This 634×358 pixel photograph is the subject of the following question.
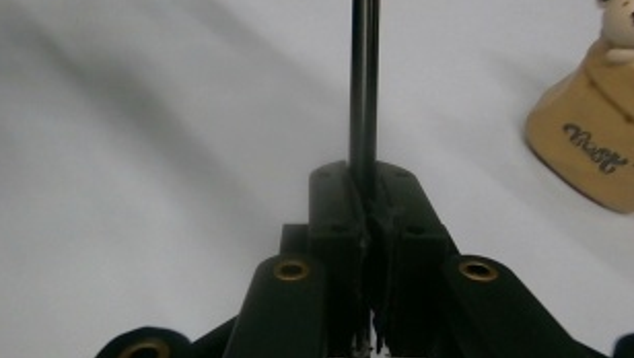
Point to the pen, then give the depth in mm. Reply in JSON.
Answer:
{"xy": [365, 58], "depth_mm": 93}

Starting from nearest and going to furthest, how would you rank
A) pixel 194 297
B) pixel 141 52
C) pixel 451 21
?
pixel 194 297 < pixel 141 52 < pixel 451 21

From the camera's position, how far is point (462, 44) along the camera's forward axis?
318 millimetres

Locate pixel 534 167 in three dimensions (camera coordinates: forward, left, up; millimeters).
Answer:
(260, -126, 7)

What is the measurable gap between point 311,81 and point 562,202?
0.16 m

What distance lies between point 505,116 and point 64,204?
26.0 cm

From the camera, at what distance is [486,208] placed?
0.24 metres

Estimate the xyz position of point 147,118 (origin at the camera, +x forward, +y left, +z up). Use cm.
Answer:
(26.4, 10.1, 3.6)

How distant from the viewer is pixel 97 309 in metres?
0.20

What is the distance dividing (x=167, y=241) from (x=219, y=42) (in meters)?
0.15

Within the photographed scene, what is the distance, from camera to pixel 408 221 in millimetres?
79

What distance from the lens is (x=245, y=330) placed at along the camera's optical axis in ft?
0.19

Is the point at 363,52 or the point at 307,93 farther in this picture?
the point at 307,93

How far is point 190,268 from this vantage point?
214mm

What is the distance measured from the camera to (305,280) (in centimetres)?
6.9

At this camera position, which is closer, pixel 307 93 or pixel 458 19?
pixel 307 93

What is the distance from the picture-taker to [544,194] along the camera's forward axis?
24.9 cm

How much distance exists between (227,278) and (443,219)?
115 mm
